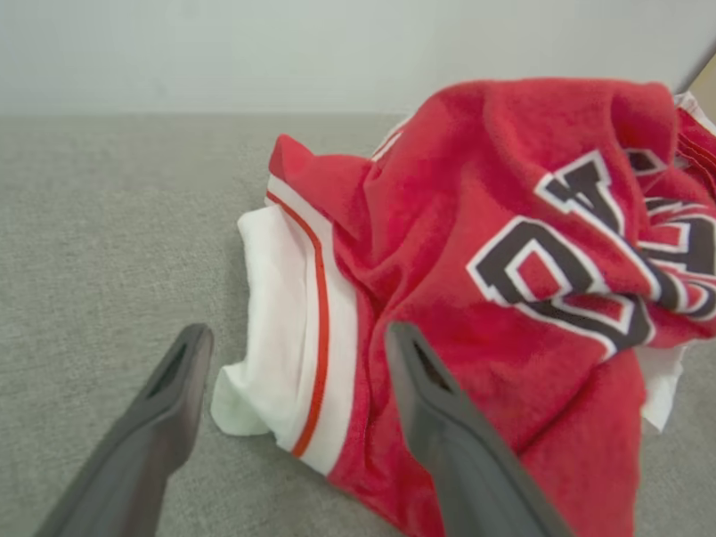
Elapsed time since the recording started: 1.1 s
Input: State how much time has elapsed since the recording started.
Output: 1.1 seconds have elapsed since the recording started.
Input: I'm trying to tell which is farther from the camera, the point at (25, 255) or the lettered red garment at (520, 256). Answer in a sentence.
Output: Of the pair the point at (25, 255) and the lettered red garment at (520, 256), the one farther out is the point at (25, 255).
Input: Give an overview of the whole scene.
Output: A bunched-up red garment with black lettering outlined in white rests on a grey, fabric-like surface, with a white band and red stripe along one edge. Two dark, blurry gripper fingers reach in from the bottom, and a plain pale wall-like area runs across the top.
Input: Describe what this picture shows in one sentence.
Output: A crumpled red garment with white trim and black, white-outlined lettering lies on a grey surface in front of a gripper.
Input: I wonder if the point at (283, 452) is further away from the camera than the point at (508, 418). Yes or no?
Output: Yes
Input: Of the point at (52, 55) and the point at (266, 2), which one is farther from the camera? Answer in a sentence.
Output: Out of the point at (266, 2) and the point at (52, 55), the one further from the camera is the point at (266, 2).
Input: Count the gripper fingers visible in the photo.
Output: Two gripper fingers
